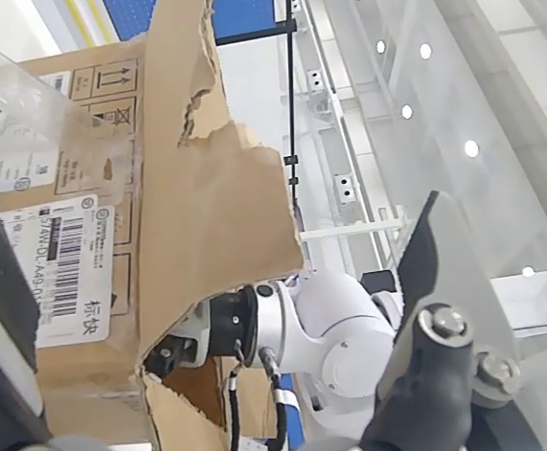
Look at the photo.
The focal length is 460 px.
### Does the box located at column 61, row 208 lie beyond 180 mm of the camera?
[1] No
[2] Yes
2

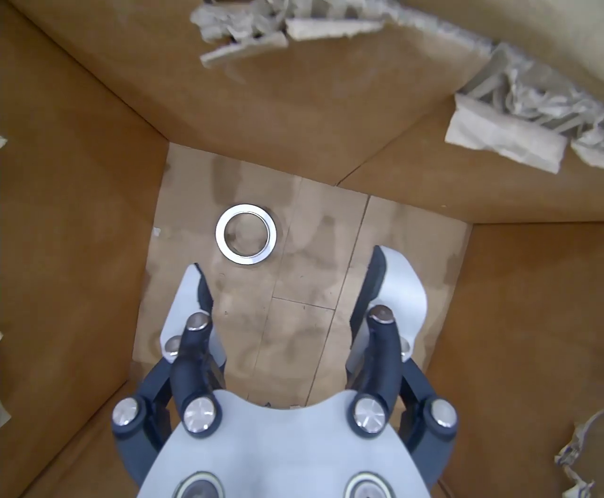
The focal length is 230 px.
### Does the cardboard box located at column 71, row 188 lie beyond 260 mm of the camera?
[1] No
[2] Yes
1

